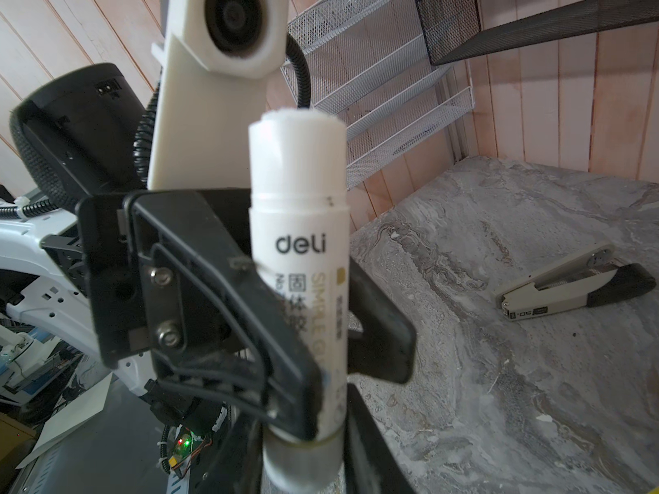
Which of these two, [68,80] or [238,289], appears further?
[68,80]

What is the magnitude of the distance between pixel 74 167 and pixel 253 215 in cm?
14.0

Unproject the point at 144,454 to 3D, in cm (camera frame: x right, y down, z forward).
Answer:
(-33.2, 34.9, 46.9)

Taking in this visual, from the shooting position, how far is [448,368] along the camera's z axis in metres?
0.380

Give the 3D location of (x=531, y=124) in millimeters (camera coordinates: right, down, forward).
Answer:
(402, -232, 595)

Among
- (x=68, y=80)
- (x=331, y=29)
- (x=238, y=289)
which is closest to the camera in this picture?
(x=238, y=289)

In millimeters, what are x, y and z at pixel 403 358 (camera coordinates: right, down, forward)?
(17, 25, 69)

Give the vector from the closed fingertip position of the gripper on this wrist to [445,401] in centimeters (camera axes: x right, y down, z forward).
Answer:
(14.9, 12.7, 25.9)

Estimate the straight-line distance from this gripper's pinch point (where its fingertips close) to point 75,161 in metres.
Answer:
0.159

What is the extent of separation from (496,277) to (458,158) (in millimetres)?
444

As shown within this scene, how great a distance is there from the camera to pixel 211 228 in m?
0.078

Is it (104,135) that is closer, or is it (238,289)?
(238,289)

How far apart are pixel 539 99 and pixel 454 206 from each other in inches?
9.01

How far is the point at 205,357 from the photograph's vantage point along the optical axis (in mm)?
89

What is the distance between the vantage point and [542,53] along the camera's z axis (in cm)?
51.7

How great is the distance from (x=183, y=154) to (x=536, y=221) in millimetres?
565

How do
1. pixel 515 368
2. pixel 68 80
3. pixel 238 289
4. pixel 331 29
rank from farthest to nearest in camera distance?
pixel 331 29 → pixel 515 368 → pixel 68 80 → pixel 238 289

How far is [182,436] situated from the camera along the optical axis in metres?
0.407

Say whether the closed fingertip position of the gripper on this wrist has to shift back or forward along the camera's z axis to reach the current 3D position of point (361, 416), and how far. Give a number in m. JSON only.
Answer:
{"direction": "back", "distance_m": 0.023}

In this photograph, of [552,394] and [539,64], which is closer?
[552,394]

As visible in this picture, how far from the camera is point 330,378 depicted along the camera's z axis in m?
0.067

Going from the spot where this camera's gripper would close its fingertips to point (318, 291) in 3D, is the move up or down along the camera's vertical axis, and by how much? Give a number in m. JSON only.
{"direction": "up", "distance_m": 0.039}

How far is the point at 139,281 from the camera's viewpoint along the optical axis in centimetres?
9.7

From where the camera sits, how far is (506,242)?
0.495 meters

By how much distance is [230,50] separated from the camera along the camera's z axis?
0.089 meters

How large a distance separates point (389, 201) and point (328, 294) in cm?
76.1

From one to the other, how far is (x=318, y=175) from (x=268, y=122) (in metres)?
0.016
